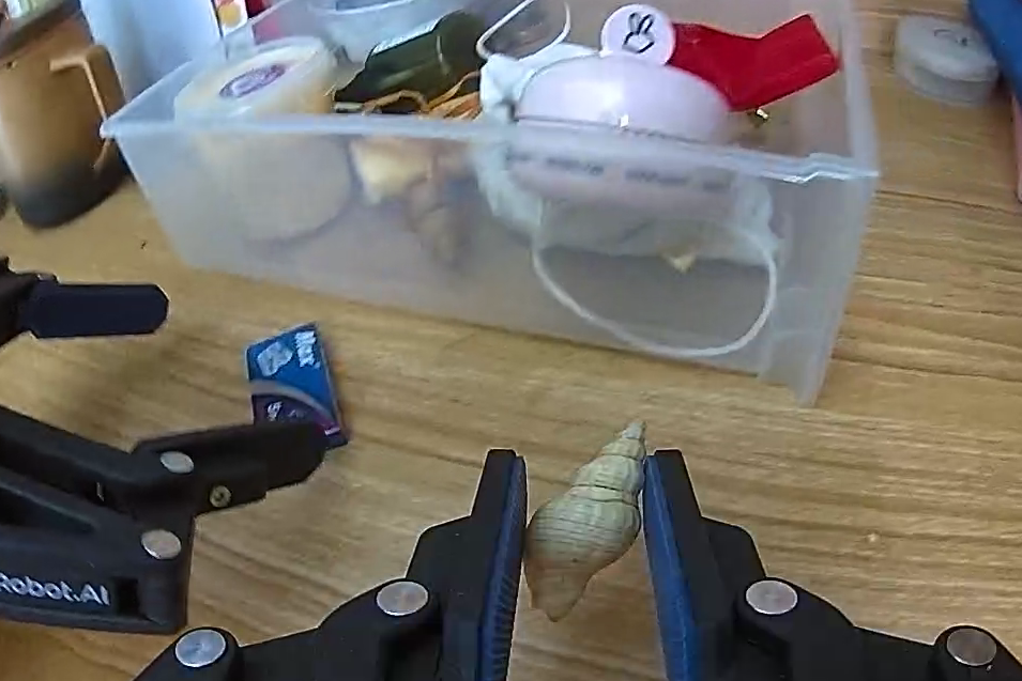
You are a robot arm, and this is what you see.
[request] The pale spiral seashell — how long is it, in centimetres? Reply in plain English.
[reply] around 3.1 cm
[request] Give the depth of the bench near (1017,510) relative to the camera. Measure in centimetres. Reply in plain English.
[reply] About 14.5 cm.
